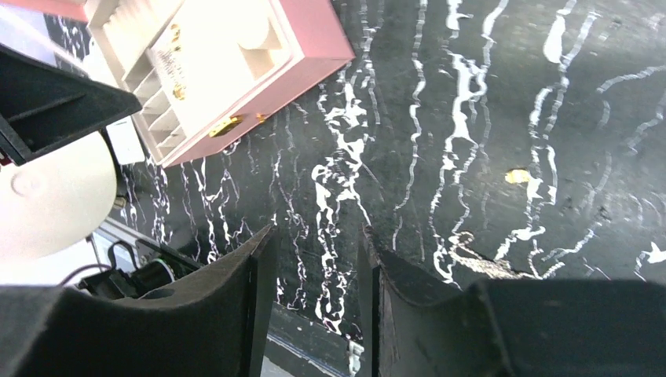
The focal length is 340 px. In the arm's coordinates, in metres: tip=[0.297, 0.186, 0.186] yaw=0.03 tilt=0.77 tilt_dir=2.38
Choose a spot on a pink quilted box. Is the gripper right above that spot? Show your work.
Pink quilted box: pixel (216, 60)
Where the gripper would land: (439, 152)
Offset right in the image ≈ -0.169 m
Offset up in the image ≈ 0.073 m
Image right, in the arm's axes = (cos(yaw), sin(yaw)) = (cos(0.03), sin(0.03)) = (1.000, 0.030)
Image up, in the arm's axes = (-sin(yaw), cos(yaw)) = (-0.030, 1.000)
Move = offset right × image right + offset up × image up = -0.169 × (1.000, 0.030) + 0.073 × (-0.030, 1.000) = (-0.171, 0.068) m
Goal = tip + move = (0.297, 0.186) + (-0.171, 0.068) = (0.126, 0.254) m
Length of the move = √((-0.171)² + 0.068²) = 0.184 m
Lined up (within 0.02 m)? 0.184 ≥ 0.02, so no
